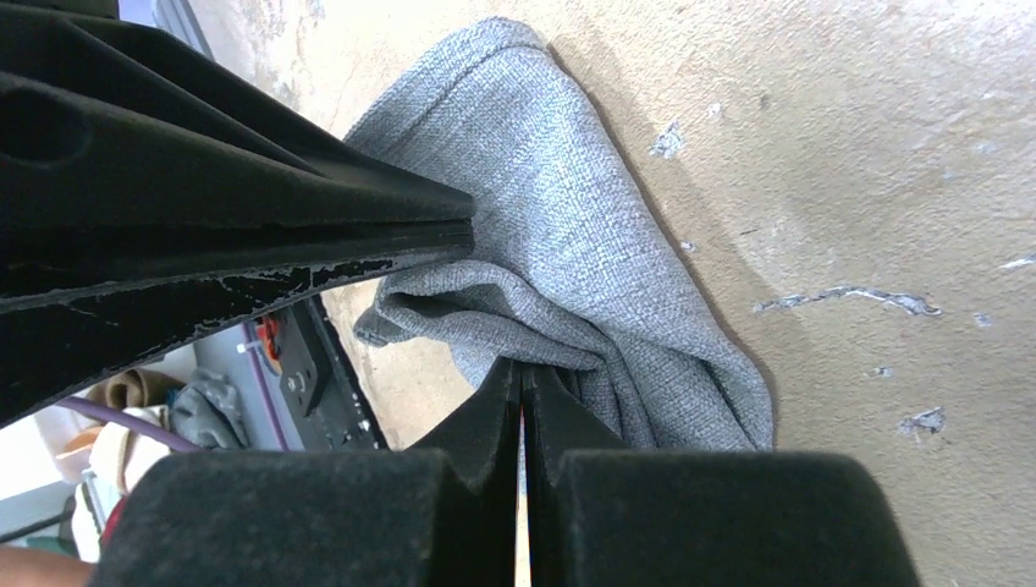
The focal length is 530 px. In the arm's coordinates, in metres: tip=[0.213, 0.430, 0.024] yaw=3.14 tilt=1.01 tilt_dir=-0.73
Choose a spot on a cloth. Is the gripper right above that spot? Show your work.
Cloth: at (573, 296)
Going straight down, the gripper lands at: (555, 345)
Error right in the picture: about 0.028 m
Error up in the picture: about 0.026 m
Picture right, in the arm's axes = (cos(yaw), sin(yaw)) = (cos(3.14), sin(3.14)) = (-1.000, 0.002)
Picture up, in the arm's axes = (-sin(yaw), cos(yaw)) = (-0.002, -1.000)
Move = error right * picture right + error up * picture up = 0.028 * (-1.000, 0.002) + 0.026 * (-0.002, -1.000) = (-0.028, -0.026) m
Goal = tip + move = (0.213, 0.430) + (-0.028, -0.026) = (0.185, 0.404) m
Length of the move = sqrt((-0.028)^2 + (-0.026)^2) = 0.038 m
Lined up (within 0.02 m)? 0.038 >= 0.02, so no
